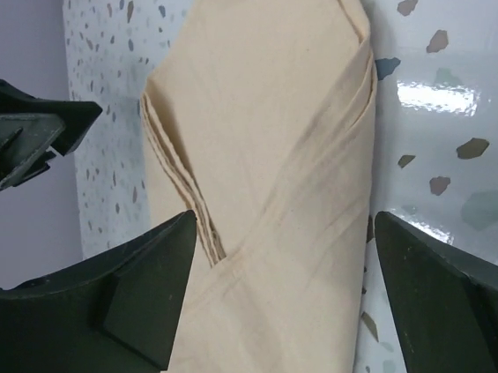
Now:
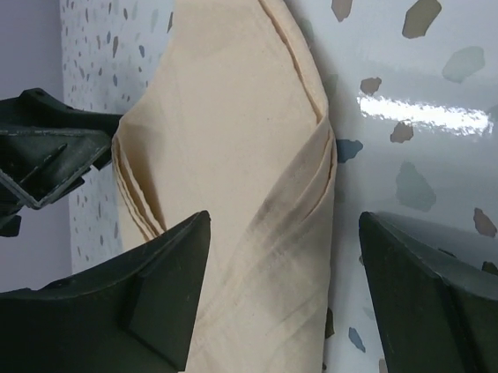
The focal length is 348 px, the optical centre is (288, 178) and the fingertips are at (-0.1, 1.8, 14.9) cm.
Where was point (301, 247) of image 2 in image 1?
[348, 152]
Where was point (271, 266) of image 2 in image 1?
[320, 176]
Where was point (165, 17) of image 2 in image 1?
out of view
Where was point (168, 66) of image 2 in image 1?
[196, 20]
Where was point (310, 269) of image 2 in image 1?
[357, 172]
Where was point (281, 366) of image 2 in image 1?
[328, 268]
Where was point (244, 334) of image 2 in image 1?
[288, 252]
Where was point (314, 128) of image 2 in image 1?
[355, 49]
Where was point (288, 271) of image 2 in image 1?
[336, 177]
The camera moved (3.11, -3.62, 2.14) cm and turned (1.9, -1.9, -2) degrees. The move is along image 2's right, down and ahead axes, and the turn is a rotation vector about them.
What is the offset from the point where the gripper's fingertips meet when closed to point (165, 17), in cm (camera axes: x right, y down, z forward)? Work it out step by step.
In image 1: out of view, so can't triangulate
Depth by eye ≈ 27.8 cm
Right of the camera ≈ -9.9 cm
Down from the camera ≈ -13.0 cm
Offset = (right, down, depth) − fingertips = (-9.9, -13.0, 27.8) − (-0.1, 1.8, 14.9) = (-9.8, -14.8, 12.9) cm
Between the fingers? no
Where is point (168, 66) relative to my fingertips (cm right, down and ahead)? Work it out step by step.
In image 1: (196, 20)
Lens distortion: small
Without the rotation = (196, 20) rotated by (-1.9, 1.9, 2) degrees = (215, 32)
Parallax in x = 215 − 168 = 47 px
Pixels from centre = 215 − 288 = -73 px
Depth = (focal length × move right − pixels from centre × move ahead) ÷ parallax = (348 × 3.11 − (-73) × 2.14) ÷ 47 = (1082.28 − (-156.22)) ÷ 47 = 1238.5 ÷ 47 = 26.4 cm
Right of the camera = (x − centre x) × depth ÷ focal length = (168 − 288) × 26.4 ÷ 348 = -9.1 cm
Down from the camera = (y − centre y) × depth ÷ focal length = (66 − 178) × 26.4 ÷ 348 = -8.5 cm
Offset = (right, down, depth) − fingertips = (-9.1, -8.5, 26.4) − (-0.1, 1.8, 14.9) = (-9.0, -10.3, 11.5) cm
Between the fingers? no
